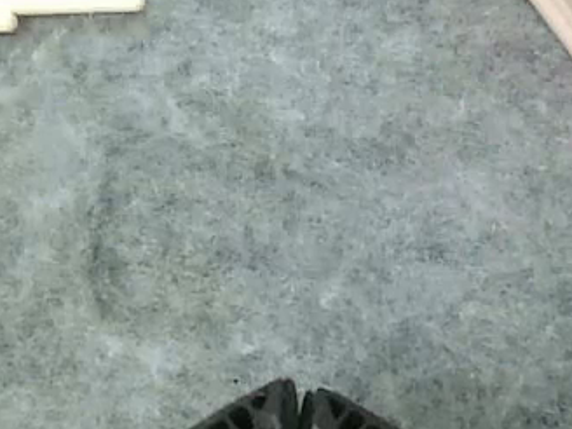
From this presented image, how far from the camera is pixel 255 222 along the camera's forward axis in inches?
7.32

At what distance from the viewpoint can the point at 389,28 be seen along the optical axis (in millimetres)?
211

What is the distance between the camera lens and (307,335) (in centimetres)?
17.3

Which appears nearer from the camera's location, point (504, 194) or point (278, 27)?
point (504, 194)

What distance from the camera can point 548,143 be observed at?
0.633ft

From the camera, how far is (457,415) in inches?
6.44

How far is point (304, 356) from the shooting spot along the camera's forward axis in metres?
0.17

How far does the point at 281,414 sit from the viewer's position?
0.12m

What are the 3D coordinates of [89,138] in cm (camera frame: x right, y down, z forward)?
(-4.7, -1.8, 19.8)

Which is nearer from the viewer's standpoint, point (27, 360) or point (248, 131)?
point (27, 360)

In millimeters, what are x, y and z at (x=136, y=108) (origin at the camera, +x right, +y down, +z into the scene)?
(-36, -26, 201)

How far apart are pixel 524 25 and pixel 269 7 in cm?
6.8

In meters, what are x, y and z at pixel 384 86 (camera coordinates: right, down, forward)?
(0.025, -0.033, 0.202)

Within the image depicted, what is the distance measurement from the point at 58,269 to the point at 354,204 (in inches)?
2.72

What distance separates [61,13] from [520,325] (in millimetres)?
141

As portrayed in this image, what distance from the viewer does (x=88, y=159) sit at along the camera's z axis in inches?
7.67

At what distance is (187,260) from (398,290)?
0.05 meters

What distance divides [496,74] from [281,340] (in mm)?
90

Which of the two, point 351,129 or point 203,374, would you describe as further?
point 351,129

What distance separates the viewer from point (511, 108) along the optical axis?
0.649ft
